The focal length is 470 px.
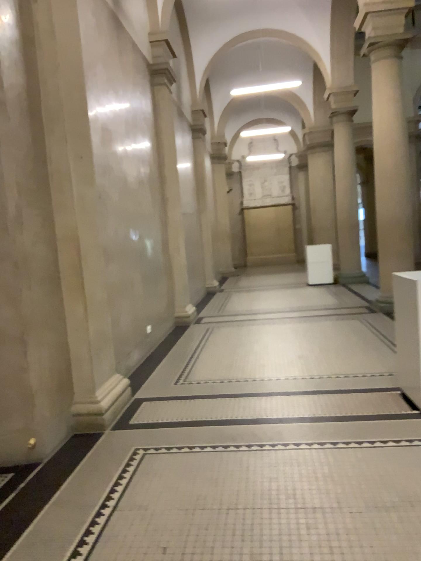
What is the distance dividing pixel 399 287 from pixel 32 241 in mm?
2822

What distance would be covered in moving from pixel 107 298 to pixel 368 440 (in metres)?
2.46

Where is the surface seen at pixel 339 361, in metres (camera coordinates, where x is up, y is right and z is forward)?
(-0.84, 1.31, 4.81)

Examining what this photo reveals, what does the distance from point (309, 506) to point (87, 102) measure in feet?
11.5

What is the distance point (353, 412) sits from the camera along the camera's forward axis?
3584 mm

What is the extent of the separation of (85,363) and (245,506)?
1.81 meters

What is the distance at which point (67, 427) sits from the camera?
3.62 m

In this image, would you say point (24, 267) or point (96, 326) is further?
point (96, 326)

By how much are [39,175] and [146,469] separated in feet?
7.15

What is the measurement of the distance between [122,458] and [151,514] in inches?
29.3

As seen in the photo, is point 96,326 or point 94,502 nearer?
point 94,502

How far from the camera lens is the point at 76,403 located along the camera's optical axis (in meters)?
3.70

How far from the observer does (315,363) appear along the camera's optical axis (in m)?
4.82

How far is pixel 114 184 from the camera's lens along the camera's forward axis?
4.89m

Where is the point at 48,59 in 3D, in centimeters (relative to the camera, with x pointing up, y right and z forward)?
(168, -125, 360)

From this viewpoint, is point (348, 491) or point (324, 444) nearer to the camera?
point (348, 491)

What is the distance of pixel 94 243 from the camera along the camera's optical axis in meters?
3.93

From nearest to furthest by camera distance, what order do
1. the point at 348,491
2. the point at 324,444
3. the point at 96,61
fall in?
the point at 348,491 → the point at 324,444 → the point at 96,61

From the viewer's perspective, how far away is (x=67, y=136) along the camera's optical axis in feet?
12.3

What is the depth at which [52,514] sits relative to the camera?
2.54m

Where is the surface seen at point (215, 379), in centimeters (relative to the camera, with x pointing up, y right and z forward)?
(-99, 3, 465)

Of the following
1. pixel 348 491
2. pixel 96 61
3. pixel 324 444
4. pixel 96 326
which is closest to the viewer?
pixel 348 491

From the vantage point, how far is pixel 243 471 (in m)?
2.83
